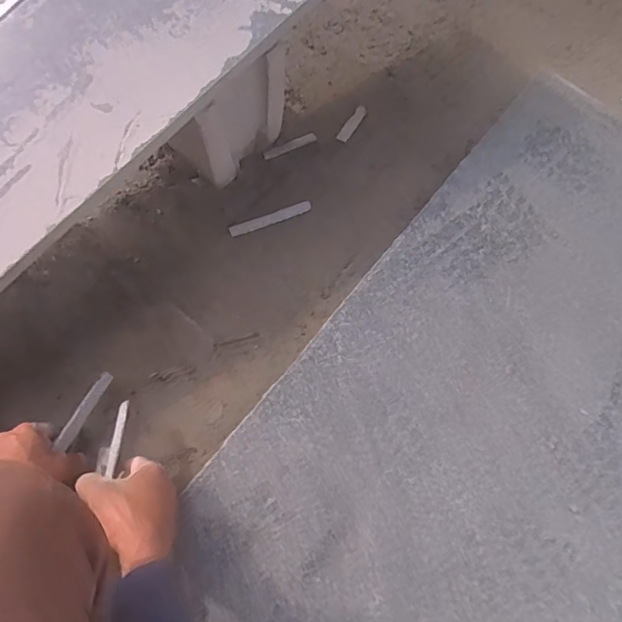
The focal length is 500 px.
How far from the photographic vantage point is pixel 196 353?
2.202 ft

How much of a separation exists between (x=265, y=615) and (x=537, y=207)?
637 mm

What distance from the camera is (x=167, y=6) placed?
0.548 metres

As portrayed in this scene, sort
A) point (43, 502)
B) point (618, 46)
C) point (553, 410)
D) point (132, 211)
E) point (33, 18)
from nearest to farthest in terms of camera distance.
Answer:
point (43, 502) < point (33, 18) < point (553, 410) < point (132, 211) < point (618, 46)

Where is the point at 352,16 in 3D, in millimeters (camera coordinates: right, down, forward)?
(69, -484, 821)

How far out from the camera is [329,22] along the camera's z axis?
81.8 cm

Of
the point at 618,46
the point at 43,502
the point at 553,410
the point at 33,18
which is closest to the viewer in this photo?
the point at 43,502

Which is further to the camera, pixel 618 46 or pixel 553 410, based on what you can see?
pixel 618 46

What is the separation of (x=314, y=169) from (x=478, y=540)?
0.545 m

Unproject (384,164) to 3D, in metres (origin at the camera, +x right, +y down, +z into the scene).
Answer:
(0.109, -0.219, 0.745)

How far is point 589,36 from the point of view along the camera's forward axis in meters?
0.824

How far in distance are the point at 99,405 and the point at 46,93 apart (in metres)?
0.370

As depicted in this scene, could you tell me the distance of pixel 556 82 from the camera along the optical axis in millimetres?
773

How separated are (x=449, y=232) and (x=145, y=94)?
42.3 cm

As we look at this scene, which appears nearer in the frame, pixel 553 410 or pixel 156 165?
pixel 553 410

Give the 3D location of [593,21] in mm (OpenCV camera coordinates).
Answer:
(470, -481, 831)

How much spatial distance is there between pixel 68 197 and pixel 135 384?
25.4cm

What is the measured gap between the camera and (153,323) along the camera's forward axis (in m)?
0.676

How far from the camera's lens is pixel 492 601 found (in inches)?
22.66

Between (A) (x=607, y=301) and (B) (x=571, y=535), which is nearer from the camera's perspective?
(B) (x=571, y=535)

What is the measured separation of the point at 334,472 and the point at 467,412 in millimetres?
185

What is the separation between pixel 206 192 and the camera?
72.6 centimetres

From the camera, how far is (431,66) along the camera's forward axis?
0.801 meters
